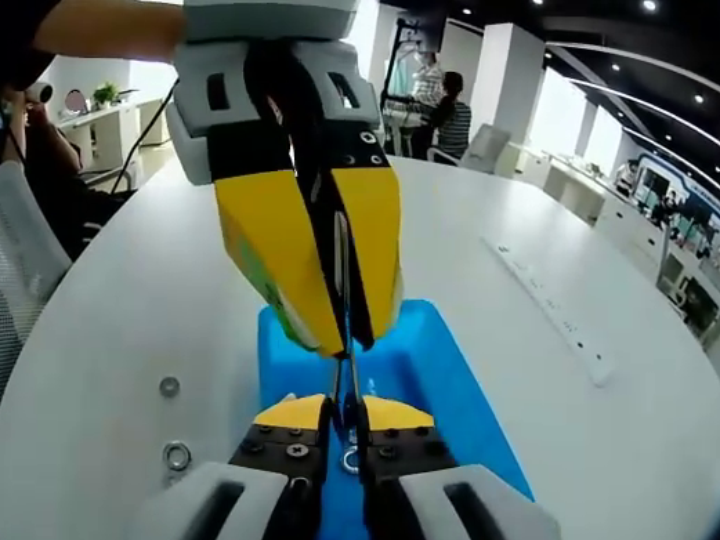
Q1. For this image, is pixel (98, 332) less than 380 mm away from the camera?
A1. Yes

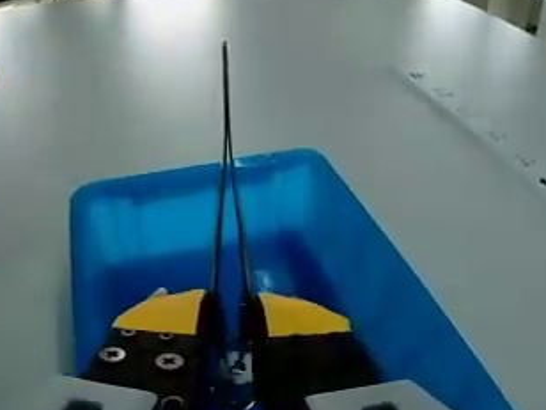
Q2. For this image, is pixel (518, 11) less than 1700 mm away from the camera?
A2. No

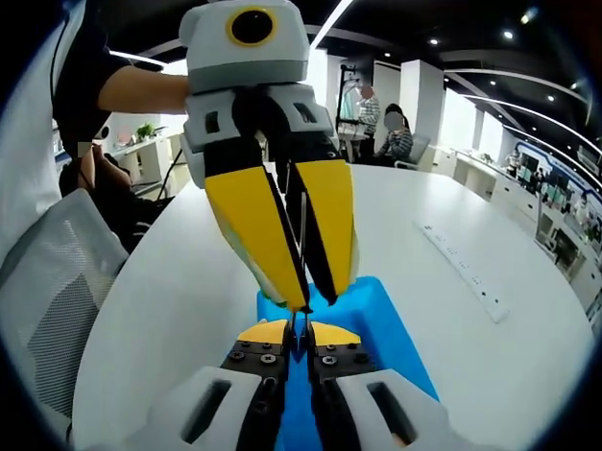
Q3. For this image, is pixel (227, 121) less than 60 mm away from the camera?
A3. No

